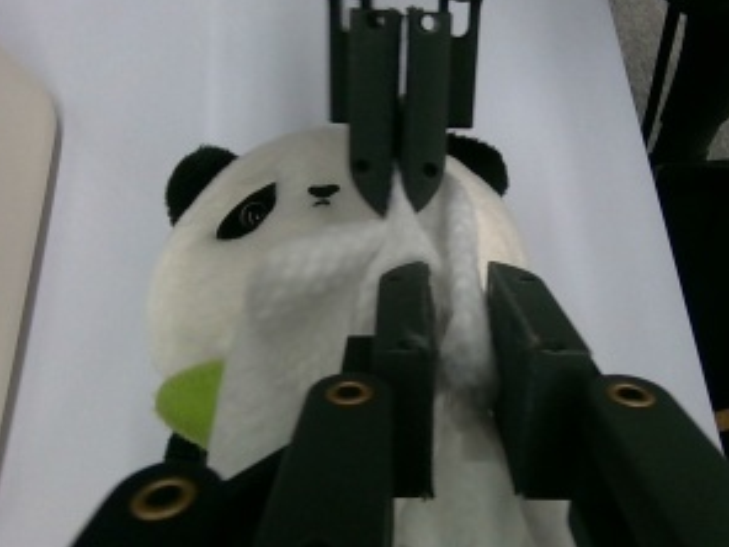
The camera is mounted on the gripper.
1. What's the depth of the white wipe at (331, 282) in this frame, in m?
0.136 m
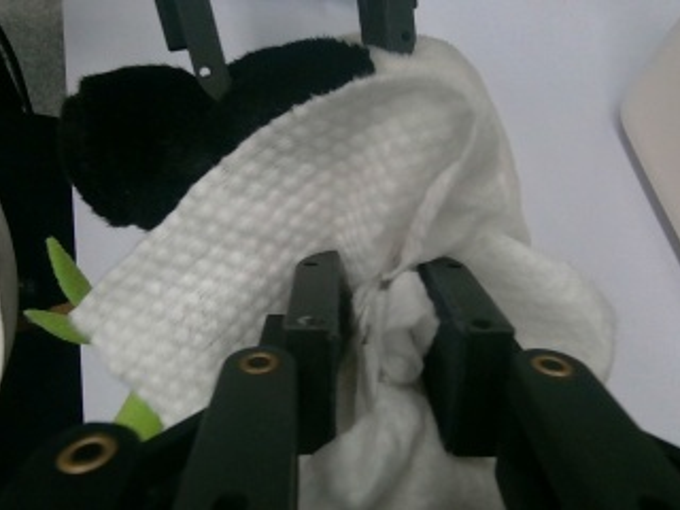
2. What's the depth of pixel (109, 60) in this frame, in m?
0.300 m
